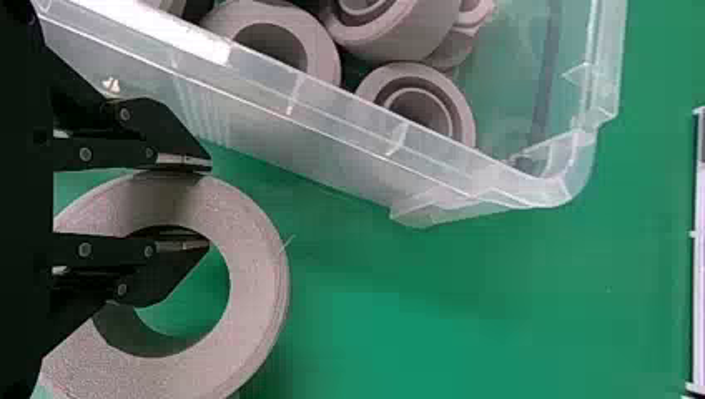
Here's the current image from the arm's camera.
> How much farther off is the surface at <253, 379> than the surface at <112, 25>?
By about 0.114 m.
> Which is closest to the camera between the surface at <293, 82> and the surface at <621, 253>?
Pretty sure it's the surface at <293, 82>.
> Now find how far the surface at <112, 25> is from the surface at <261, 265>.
That's roughly 0.106 m.
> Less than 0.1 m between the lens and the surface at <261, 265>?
no
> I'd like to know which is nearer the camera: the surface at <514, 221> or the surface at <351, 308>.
the surface at <351, 308>
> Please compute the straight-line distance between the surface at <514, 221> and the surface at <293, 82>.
Around 0.264 m, point to point.
